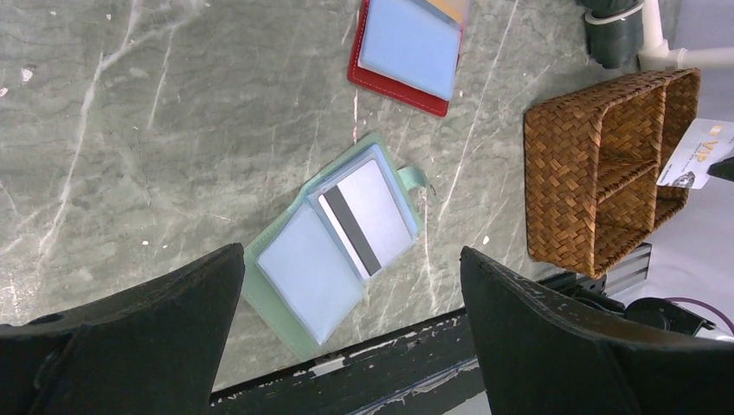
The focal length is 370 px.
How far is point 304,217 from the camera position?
0.843 feet

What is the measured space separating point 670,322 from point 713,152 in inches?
7.87

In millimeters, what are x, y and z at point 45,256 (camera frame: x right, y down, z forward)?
(-174, 25, 200)

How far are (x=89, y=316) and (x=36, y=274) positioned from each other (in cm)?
17.2

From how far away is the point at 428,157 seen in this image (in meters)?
0.341

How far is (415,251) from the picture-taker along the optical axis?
35.4cm

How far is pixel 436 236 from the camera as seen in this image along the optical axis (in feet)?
1.204

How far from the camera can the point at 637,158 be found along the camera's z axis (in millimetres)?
461

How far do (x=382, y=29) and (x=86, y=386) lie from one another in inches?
10.86

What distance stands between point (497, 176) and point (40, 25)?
377mm

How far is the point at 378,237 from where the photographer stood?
1.000ft

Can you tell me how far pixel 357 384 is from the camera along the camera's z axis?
13.55 inches

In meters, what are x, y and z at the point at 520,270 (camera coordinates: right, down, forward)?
(0.191, 0.075, 0.461)

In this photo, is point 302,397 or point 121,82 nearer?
point 121,82

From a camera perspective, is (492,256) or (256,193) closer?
(256,193)

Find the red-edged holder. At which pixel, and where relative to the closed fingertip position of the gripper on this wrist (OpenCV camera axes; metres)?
(407, 47), offset (0.038, -0.145, 0.142)

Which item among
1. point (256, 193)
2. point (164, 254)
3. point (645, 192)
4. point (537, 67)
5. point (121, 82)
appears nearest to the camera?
point (121, 82)

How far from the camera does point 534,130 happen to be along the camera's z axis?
1.306 ft
